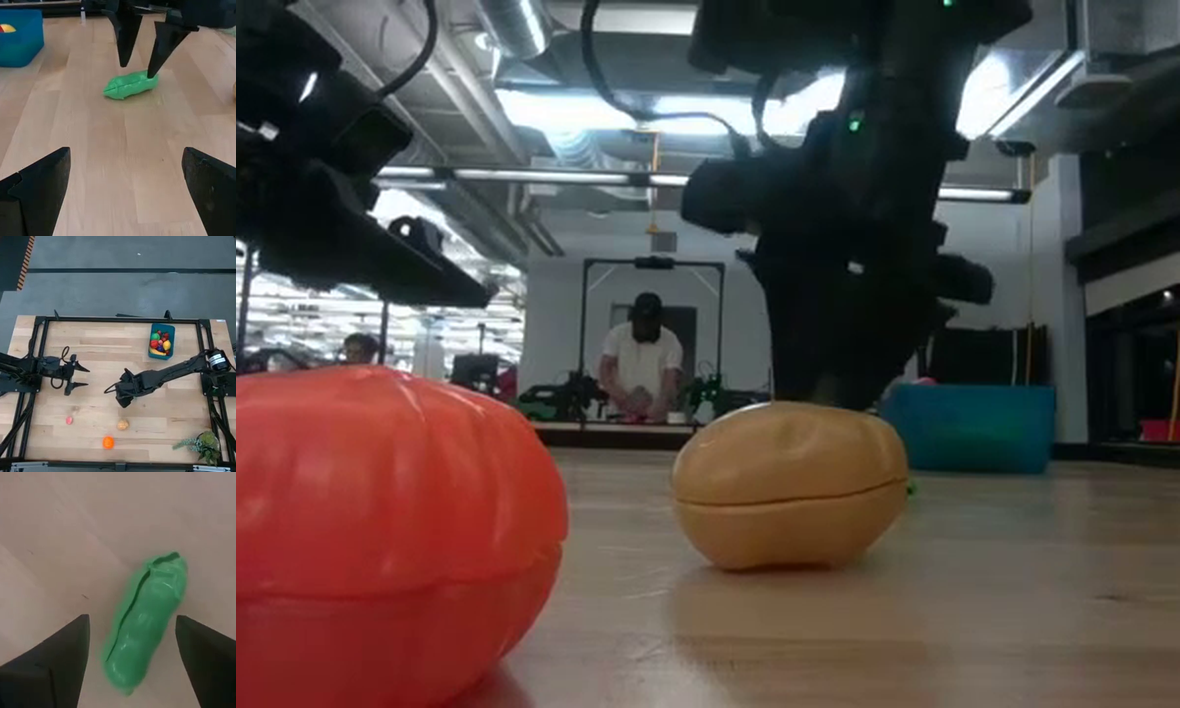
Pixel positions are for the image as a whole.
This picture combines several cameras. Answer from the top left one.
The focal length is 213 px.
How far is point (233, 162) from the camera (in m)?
0.22
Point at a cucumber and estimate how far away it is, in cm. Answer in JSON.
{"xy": [130, 85], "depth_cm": 29.7}
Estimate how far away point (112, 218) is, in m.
0.18
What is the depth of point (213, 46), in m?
0.43
